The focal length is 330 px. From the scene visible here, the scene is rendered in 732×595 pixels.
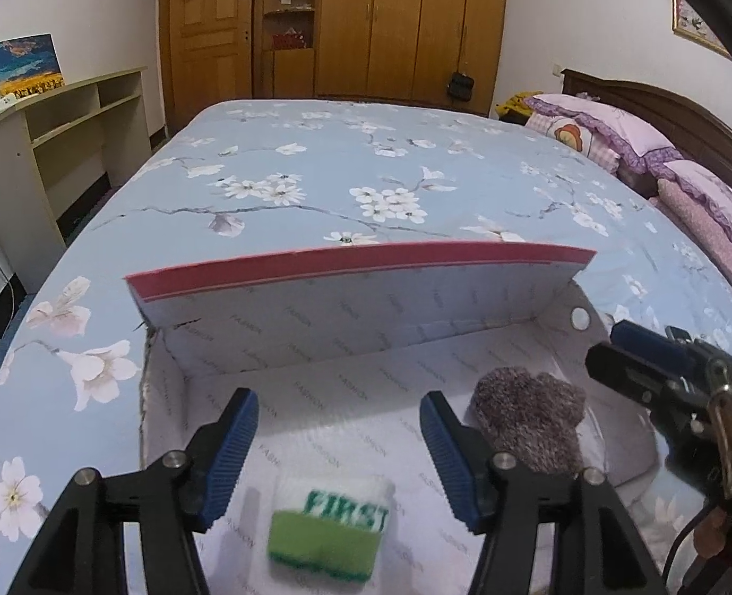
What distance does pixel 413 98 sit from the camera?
2411 mm

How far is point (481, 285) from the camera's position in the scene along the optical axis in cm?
18.7

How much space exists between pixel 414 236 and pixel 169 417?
282mm

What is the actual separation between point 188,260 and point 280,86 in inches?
107.35

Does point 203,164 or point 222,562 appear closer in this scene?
point 222,562

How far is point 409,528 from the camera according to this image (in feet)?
0.451

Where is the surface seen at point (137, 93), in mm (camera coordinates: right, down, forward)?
(-1253, -1193, 1226)

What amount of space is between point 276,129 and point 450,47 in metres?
2.503

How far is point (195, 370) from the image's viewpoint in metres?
0.171

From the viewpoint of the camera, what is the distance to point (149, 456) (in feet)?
0.329

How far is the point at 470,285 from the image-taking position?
183 millimetres

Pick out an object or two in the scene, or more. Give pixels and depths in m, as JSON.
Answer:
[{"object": "brown knitted sock roll", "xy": [531, 427], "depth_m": 0.149}, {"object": "blue flowered bedspread", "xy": [377, 161], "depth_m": 0.507}]

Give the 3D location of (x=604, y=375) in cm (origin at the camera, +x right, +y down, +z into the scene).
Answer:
(11.4, 3.5, 12.0)

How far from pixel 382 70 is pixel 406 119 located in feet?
6.073

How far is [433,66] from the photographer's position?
2.224 m

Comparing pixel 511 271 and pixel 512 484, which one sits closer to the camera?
pixel 512 484

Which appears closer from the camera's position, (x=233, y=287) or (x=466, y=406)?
(x=233, y=287)

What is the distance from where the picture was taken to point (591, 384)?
0.198 metres
